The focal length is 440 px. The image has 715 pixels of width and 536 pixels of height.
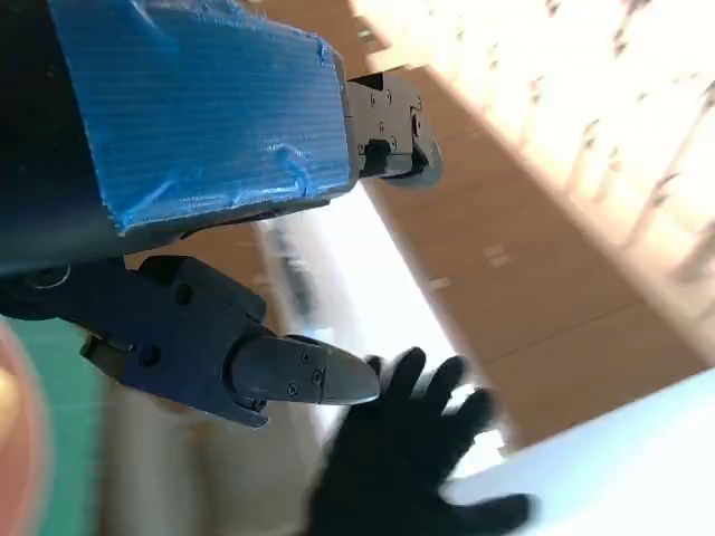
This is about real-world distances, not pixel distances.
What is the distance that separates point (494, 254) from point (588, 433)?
1216 millimetres

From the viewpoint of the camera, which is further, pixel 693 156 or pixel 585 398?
pixel 693 156

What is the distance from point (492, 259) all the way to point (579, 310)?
42.2 cm

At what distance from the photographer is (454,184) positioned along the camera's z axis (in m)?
2.317

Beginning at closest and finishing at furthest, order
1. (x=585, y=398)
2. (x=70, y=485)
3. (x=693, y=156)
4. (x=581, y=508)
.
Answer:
(x=70, y=485)
(x=581, y=508)
(x=585, y=398)
(x=693, y=156)

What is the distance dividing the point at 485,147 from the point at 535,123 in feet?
2.211

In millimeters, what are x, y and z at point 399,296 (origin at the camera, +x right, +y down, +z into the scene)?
(202, 120, 2056)

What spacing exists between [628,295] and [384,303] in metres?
1.000

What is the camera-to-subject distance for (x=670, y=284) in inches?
80.72

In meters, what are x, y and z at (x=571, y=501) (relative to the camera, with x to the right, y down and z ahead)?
(0.397, 0.427, 0.800)

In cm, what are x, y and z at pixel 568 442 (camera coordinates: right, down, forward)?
(41.2, 33.5, 84.5)

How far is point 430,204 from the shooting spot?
2258mm

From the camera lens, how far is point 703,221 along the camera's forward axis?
2.041m

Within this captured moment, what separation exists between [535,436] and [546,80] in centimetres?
227.4

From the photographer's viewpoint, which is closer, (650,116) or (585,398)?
(585,398)

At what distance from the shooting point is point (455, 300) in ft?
6.195

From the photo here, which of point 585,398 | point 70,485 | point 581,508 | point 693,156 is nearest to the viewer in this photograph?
point 70,485

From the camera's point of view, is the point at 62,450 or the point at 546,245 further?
the point at 546,245

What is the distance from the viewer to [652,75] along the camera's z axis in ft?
7.277

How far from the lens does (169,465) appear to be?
4.156ft

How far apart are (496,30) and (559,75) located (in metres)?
0.691

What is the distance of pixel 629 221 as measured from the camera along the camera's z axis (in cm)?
235.1

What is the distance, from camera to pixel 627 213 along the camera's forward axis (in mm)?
2364
